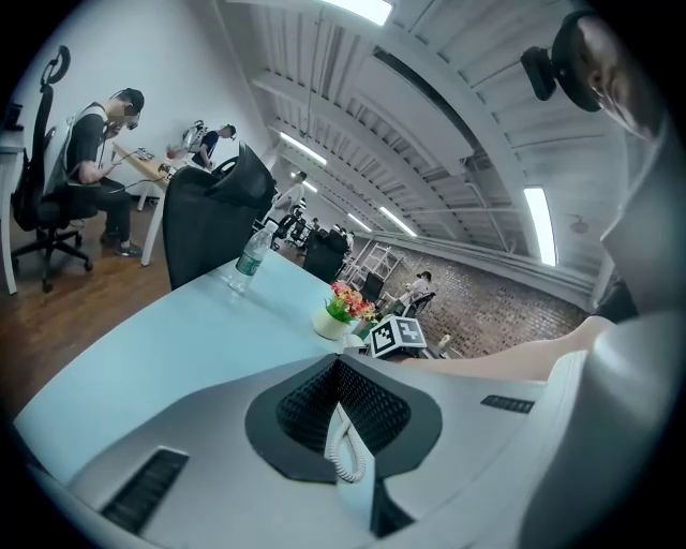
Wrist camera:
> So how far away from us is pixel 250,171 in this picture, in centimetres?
Approximately 35.2 cm
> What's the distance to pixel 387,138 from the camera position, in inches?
Approximately 85.2 in
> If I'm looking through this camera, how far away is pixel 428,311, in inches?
Approximately 128.4 in
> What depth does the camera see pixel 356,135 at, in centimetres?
Approximately 215.5 cm
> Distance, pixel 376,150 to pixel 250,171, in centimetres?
Approximately 273.6 cm
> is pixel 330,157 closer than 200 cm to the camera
No
